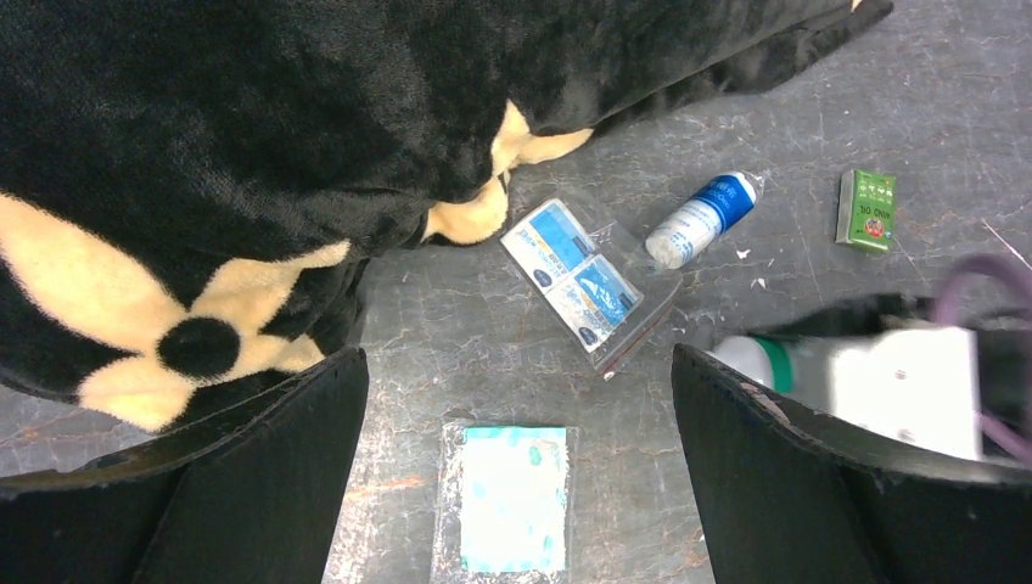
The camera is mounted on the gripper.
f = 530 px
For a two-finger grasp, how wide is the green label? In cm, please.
3.2

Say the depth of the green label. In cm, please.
38.9

